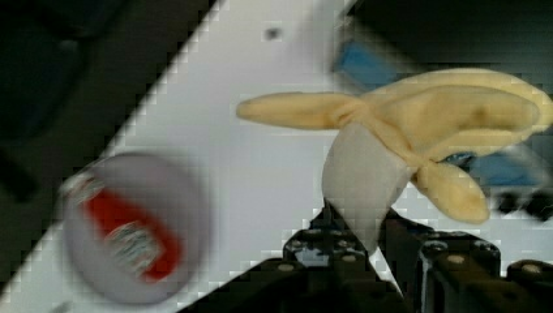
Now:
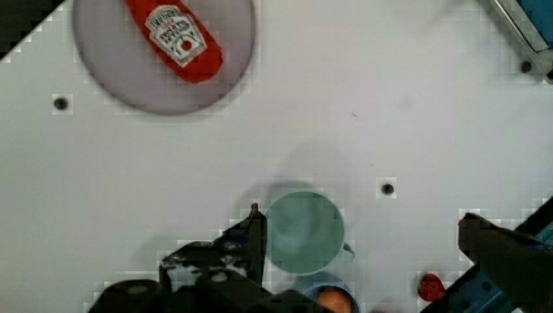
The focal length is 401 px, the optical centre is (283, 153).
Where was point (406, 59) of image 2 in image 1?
out of view
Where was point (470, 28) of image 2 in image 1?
out of view
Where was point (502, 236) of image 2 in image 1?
on the gripper
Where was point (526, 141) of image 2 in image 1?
out of view
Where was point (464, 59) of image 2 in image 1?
out of view
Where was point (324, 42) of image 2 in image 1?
out of view
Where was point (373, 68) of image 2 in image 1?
out of view
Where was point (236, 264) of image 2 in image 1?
on the gripper
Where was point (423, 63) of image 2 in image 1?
out of view
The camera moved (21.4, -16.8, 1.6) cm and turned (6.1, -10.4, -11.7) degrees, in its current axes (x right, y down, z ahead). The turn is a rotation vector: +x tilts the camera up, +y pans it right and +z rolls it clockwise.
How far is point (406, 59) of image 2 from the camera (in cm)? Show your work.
Same point in image 1: out of view, so can't triangulate
Depth ≈ 51.3 cm
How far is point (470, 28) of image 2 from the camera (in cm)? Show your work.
Same point in image 1: out of view, so can't triangulate
Depth ≈ 50.9 cm
